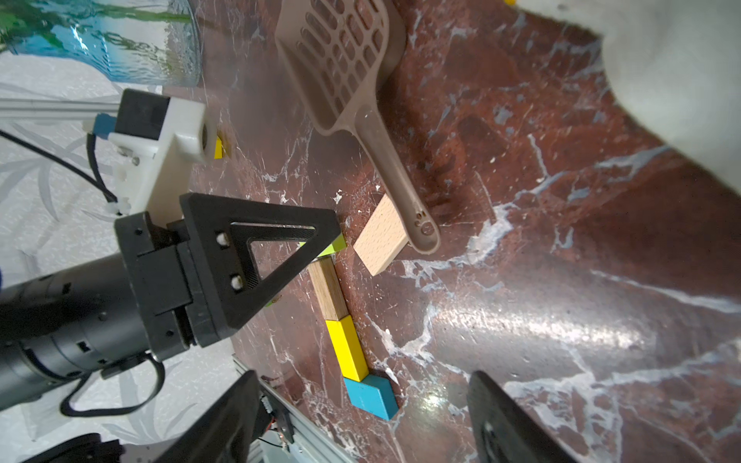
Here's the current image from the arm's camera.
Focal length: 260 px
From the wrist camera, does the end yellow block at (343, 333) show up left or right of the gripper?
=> left
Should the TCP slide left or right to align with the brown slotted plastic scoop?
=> left
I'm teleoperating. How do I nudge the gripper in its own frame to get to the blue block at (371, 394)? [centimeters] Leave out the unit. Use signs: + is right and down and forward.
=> [+0.8, +15.3, +9.6]
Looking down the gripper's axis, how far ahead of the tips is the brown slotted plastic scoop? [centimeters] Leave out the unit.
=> 16.3
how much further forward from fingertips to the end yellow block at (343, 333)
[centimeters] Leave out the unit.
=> 12.8
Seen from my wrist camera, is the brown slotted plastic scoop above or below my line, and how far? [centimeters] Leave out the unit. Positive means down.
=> -11.9
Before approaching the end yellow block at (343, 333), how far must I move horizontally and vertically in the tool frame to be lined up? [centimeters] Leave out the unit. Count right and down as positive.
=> [-2.0, +11.2]
